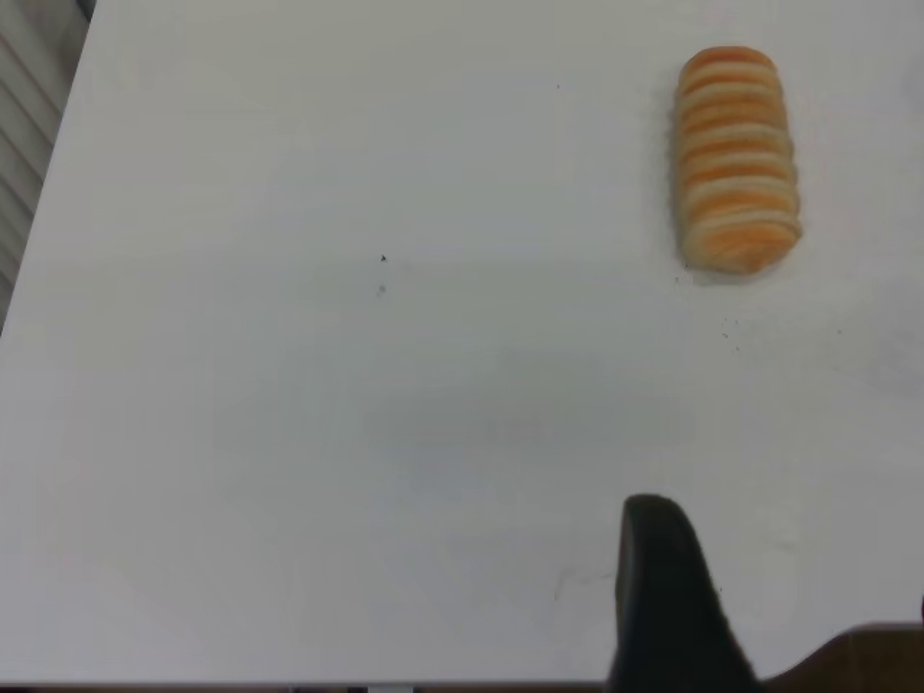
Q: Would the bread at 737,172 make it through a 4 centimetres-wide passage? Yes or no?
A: No
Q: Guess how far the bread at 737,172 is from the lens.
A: Estimated at 474 millimetres.
